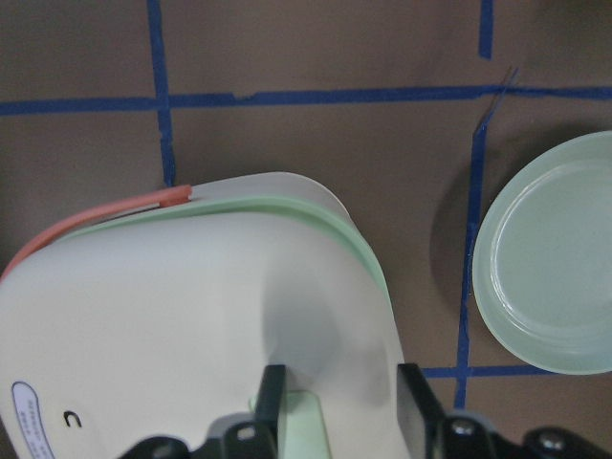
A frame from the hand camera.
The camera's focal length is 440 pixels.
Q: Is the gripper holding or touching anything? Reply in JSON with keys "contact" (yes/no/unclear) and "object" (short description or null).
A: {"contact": "unclear", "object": "white object with a pale green rim, right by the fingers"}
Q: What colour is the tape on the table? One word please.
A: Blue
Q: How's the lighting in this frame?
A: It's fairly dim, with soft shadows on the table and the white object.
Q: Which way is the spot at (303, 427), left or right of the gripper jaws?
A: Pretty sure it's left.
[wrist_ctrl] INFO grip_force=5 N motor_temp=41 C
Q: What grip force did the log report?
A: The log reported a grip force of 5 N.
